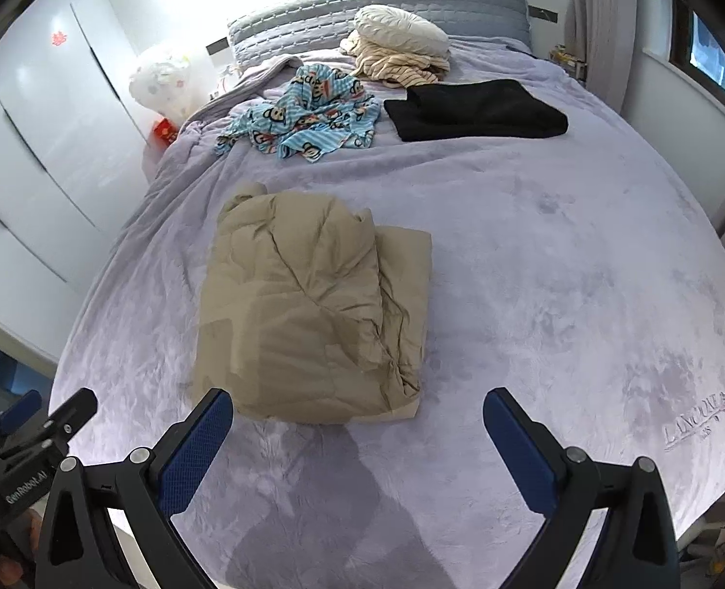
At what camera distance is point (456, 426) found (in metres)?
0.290

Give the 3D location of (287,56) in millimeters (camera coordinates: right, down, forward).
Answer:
(-309, -1022, 944)

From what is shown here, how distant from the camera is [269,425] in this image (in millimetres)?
318

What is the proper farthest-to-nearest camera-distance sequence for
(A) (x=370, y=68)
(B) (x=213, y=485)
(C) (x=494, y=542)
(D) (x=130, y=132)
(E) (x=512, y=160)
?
(D) (x=130, y=132) > (A) (x=370, y=68) > (E) (x=512, y=160) > (B) (x=213, y=485) > (C) (x=494, y=542)

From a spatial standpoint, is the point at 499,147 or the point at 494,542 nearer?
the point at 494,542

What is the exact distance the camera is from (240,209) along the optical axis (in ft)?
1.275

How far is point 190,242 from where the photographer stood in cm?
55.4

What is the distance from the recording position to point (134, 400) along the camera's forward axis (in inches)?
14.56

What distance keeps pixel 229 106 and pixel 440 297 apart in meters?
1.195

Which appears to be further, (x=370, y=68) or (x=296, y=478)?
(x=370, y=68)

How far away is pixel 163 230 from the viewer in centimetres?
56.6

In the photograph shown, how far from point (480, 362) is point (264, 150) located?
70.5 centimetres

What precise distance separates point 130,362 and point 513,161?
0.843 metres

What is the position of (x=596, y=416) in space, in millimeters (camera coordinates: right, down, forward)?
(290, 145, 260)

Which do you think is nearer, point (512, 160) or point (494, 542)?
point (494, 542)

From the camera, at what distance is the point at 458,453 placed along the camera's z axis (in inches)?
10.69

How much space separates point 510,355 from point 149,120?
2.339m

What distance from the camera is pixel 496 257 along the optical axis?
1.316 feet

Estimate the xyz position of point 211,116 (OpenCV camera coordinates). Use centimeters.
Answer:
(-62.2, -75.5, 97.0)

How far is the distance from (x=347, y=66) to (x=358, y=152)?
2.327 ft

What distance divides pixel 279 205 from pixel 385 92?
725 millimetres

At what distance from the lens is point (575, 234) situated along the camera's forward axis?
1.296 feet

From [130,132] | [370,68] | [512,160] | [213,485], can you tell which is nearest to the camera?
[213,485]
